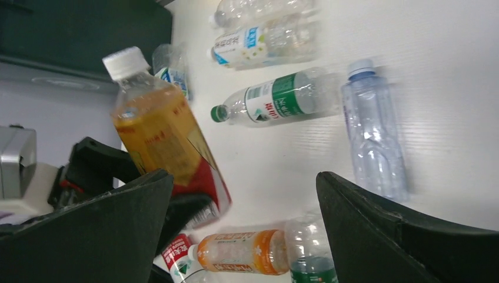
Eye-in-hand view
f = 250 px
Sliding the orange bottle near (248, 253) over to the pale blue bottle near (369, 117) would move it in the image in this vertical direction: up.
In this photo, the way the pale blue bottle near (369, 117) must go, left or right, to reach the orange bottle near (248, 253) is left.
